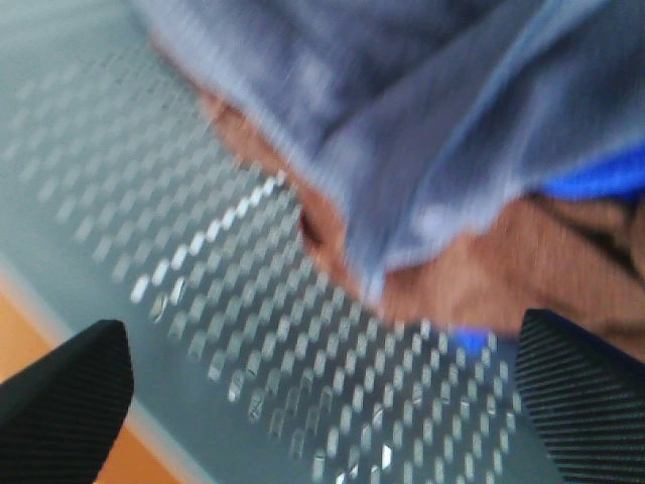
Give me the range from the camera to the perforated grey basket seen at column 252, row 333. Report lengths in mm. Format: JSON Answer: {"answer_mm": 222}
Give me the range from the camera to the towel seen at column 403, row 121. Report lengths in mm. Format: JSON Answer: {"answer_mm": 159}
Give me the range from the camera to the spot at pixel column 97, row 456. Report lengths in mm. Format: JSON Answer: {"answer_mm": 104}
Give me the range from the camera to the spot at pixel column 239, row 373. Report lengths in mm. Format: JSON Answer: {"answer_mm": 209}
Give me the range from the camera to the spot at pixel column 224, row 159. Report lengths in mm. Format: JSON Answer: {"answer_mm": 271}
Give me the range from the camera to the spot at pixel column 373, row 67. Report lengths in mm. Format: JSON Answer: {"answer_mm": 182}
